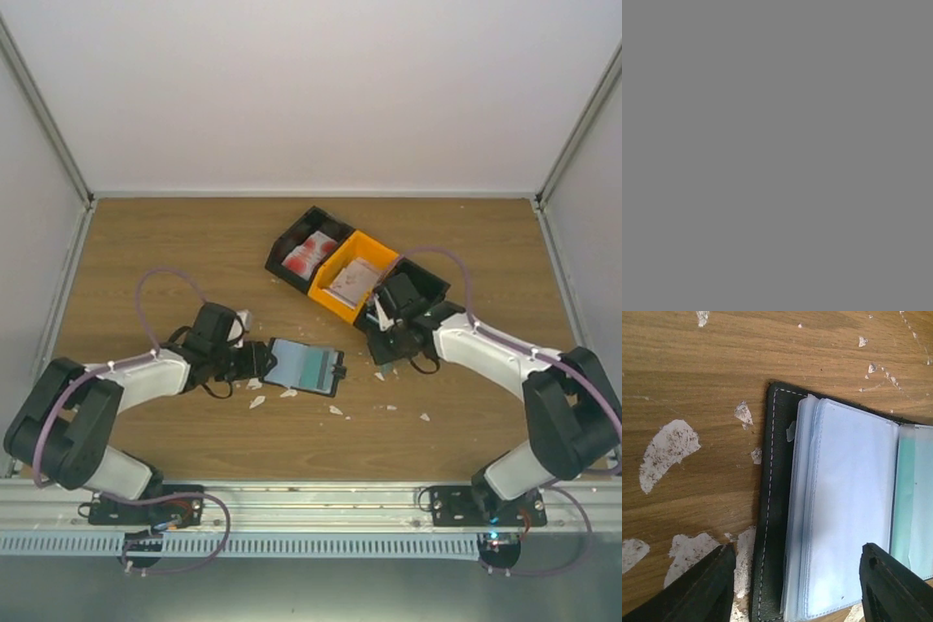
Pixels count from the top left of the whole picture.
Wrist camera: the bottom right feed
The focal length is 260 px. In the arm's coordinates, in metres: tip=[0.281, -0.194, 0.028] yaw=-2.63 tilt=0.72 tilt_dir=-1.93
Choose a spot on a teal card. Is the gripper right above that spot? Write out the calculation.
Teal card: at (926, 506)
Going straight down, the gripper lands at: (783, 552)
Error right in the picture ~ 0.099 m
Error up in the picture ~ 0.010 m
Picture right, in the arm's axes = (cos(yaw), sin(yaw)) = (cos(-2.63), sin(-2.63)) = (-0.872, -0.490)
Picture up, in the arm's axes = (-sin(yaw), cos(yaw)) = (0.490, -0.872)
Move = error right * picture right + error up * picture up = 0.099 * (-0.872, -0.490) + 0.010 * (0.490, -0.872) = (-0.081, -0.057) m
New position = tip + move = (0.281, -0.194) + (-0.081, -0.057) = (0.200, -0.251) m
Length of the move = sqrt((-0.081)**2 + (-0.057)**2) = 0.099 m
Lined up (within 0.02 m)? 0.099 >= 0.02, so no
